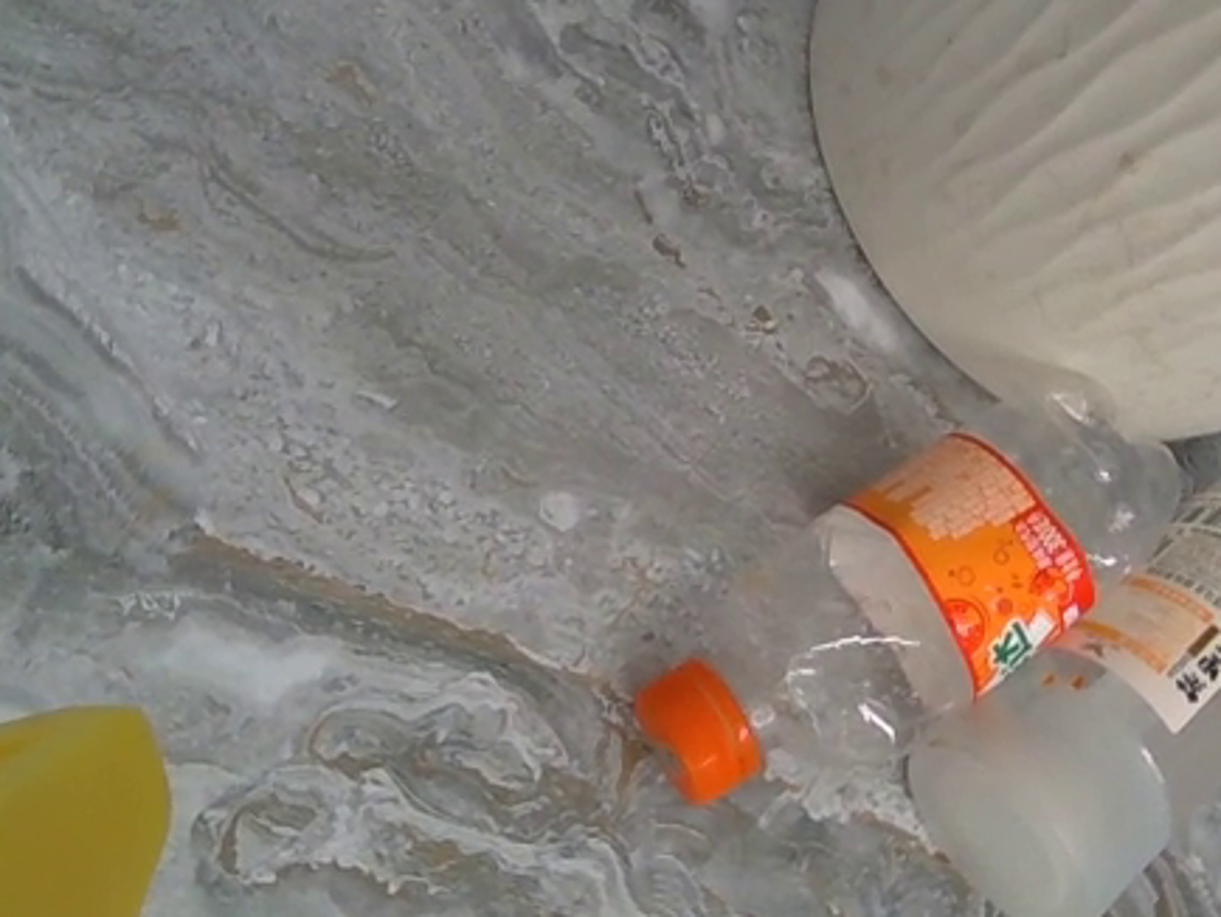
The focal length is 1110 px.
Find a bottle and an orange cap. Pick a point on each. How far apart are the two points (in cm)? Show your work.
Bottle: at (1059, 783), depth ≈ 26.3 cm
Orange cap: at (690, 707), depth ≈ 25.2 cm
Gap across the image ≈ 9.1 cm
Depth gap = 26.3 - 25.2 = 1.1 cm
Total distance = sqrt(gap across the image^2 + depth gap^2) = sqrt(9.1^2 + 1.1^2) = 9.2 cm
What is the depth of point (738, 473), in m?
0.308
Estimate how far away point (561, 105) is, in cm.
31.8
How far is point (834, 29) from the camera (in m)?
0.347
